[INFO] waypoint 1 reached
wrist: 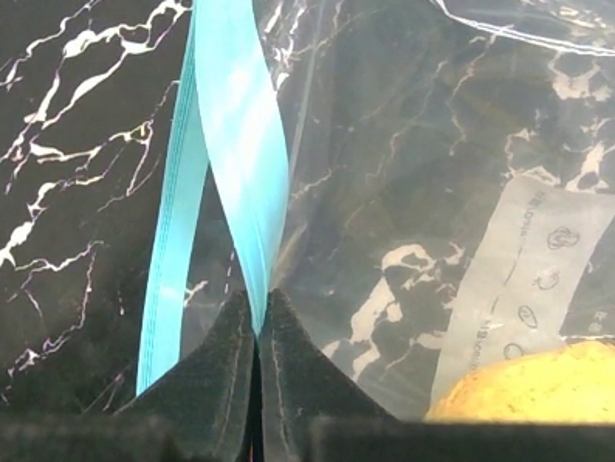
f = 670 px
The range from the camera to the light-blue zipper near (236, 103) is 5.2 inches.
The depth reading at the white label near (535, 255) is 11.4 inches.
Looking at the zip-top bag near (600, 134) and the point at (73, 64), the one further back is the point at (73, 64).
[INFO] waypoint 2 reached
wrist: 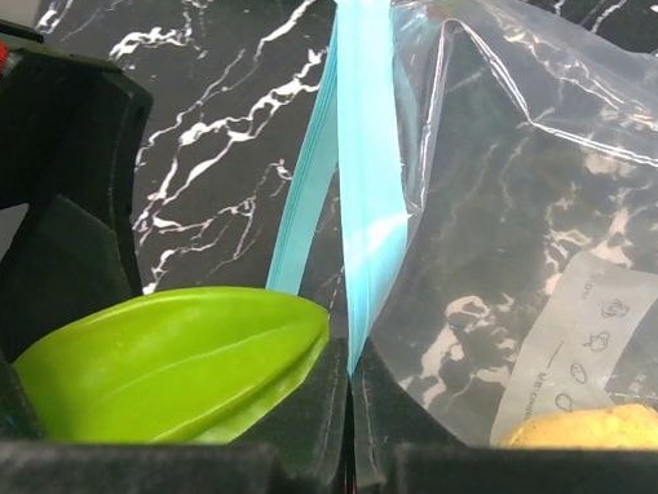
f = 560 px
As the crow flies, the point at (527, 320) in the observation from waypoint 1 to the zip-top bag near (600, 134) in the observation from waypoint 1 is 3.5 inches.
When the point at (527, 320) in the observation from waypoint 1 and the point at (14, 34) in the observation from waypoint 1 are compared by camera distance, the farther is the point at (14, 34) in the observation from waypoint 1.
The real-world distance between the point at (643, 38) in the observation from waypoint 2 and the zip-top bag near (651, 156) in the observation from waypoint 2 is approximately 3.0 inches.
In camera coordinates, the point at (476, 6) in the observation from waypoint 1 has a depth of 12.5 inches.
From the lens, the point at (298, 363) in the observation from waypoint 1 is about 4.0 inches away.
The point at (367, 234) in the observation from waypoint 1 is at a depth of 11.9 inches.
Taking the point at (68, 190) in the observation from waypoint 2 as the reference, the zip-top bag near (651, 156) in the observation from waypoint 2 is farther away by 4.7 inches.
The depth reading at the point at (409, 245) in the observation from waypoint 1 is 11.8 inches.
